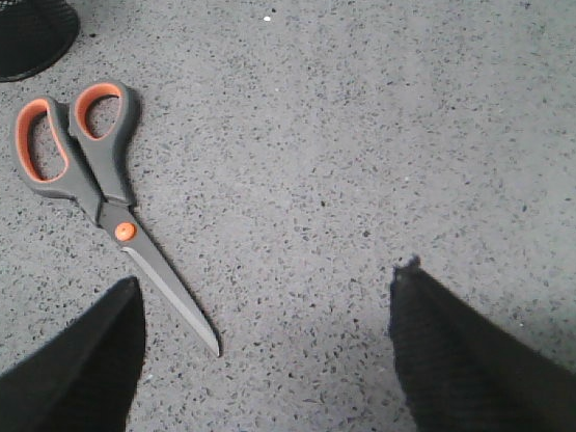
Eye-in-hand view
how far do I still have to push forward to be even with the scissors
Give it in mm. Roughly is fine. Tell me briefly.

Something like 172 mm.

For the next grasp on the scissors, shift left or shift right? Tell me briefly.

left

